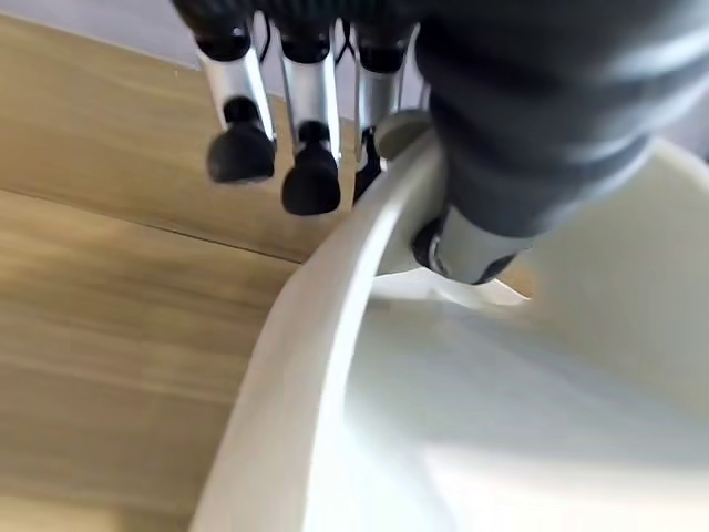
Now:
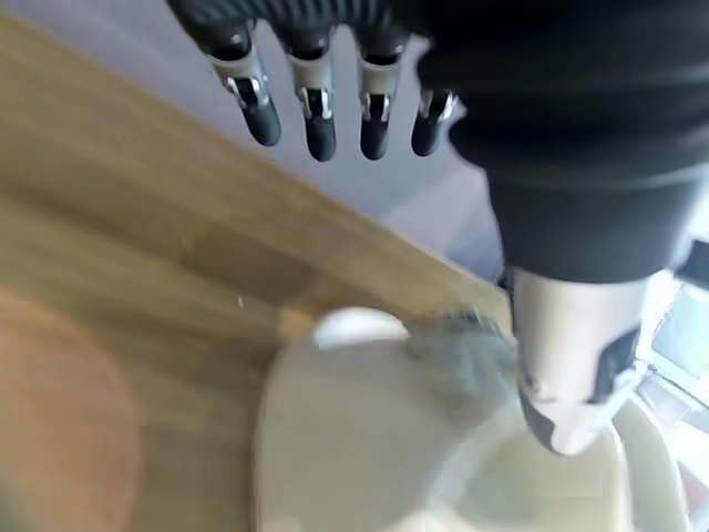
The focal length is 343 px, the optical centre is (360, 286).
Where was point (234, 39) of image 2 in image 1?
on the gripper
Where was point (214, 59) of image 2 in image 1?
on the gripper
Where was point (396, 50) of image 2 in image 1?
on the gripper
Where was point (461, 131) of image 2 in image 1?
on the gripper
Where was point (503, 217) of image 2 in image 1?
on the gripper
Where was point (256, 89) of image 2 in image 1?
on the gripper
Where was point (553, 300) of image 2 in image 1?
on the gripper
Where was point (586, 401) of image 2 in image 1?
on the gripper
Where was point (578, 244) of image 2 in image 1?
on the gripper
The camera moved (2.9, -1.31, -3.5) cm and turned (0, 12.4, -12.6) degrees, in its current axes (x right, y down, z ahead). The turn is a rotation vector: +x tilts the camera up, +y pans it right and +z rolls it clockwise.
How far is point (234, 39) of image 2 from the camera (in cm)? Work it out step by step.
Same point in image 1: it moves with the camera, so can't triangulate
Depth ≈ 9.4 cm
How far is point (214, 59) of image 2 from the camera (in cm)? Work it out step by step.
Same point in image 1: it moves with the camera, so can't triangulate
Depth ≈ 10.1 cm
